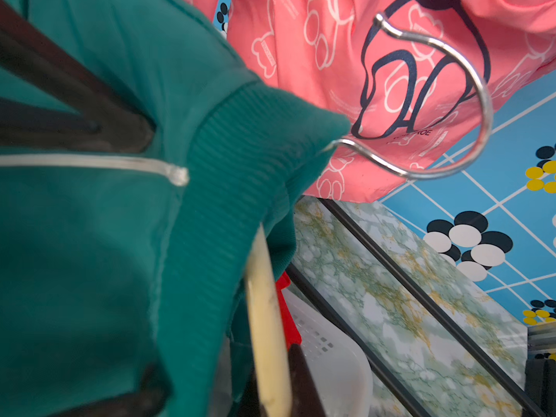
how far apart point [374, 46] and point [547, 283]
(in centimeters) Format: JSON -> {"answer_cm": 59.5}
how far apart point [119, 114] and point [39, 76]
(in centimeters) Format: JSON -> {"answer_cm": 1.9}
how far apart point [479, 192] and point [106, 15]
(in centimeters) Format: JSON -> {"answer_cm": 58.5}
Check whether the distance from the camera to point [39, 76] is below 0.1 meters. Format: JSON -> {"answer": true}
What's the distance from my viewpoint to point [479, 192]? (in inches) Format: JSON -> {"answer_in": 19.1}
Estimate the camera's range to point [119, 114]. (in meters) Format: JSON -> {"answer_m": 0.077}
